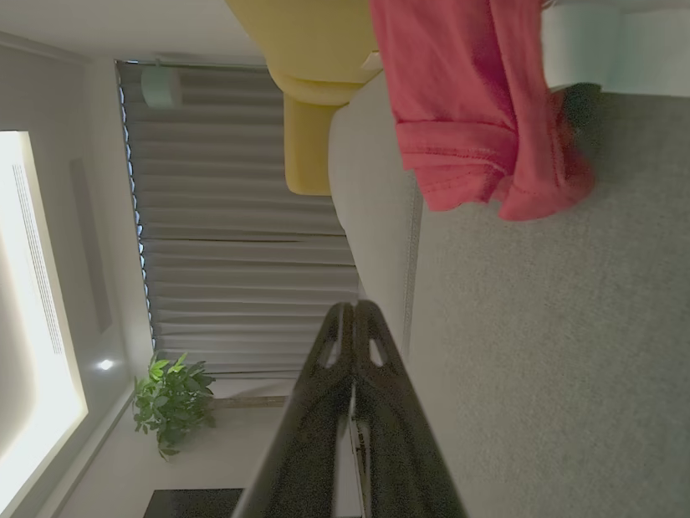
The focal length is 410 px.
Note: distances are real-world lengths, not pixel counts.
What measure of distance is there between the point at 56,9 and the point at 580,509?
2.527 m

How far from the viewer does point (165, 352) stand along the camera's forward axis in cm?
421.1

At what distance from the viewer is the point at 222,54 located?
10.099 feet

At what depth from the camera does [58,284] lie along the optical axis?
10.249 feet

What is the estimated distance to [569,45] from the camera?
5.37 inches

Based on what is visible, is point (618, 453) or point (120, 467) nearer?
point (618, 453)

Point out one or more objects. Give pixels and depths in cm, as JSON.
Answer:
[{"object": "pale cloth", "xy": [626, 48], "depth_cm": 13.4}, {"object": "red garment", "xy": [474, 89], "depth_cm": 18.4}]

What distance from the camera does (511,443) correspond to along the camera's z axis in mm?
214

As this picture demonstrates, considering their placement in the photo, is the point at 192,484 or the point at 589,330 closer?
the point at 589,330

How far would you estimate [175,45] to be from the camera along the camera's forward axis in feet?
9.035

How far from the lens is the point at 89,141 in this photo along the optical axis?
11.639 ft

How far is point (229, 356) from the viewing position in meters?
4.274

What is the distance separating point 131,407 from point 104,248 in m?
1.515

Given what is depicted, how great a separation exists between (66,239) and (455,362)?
3721 mm

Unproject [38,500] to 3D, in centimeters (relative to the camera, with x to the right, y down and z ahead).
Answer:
(-216.0, 169.7, 275.3)

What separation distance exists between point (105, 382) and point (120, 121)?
93.01 inches

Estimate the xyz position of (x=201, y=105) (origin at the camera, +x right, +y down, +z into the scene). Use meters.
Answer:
(-1.220, -1.304, 3.573)

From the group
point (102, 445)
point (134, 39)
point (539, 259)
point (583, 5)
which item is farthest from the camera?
point (102, 445)
